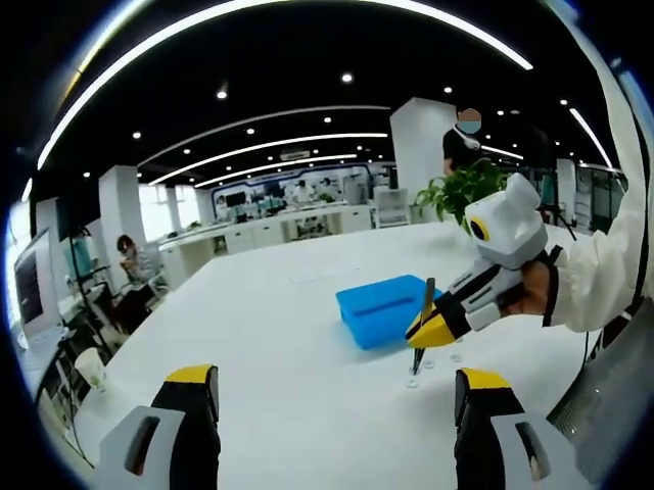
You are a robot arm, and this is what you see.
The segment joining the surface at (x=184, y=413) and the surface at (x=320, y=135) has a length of 16.6 ft.
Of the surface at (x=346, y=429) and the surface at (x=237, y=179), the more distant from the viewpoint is the surface at (x=237, y=179).
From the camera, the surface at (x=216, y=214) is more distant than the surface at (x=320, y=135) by 2.7 ft.
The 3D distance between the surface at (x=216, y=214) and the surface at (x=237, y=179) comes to 3.6 ft.
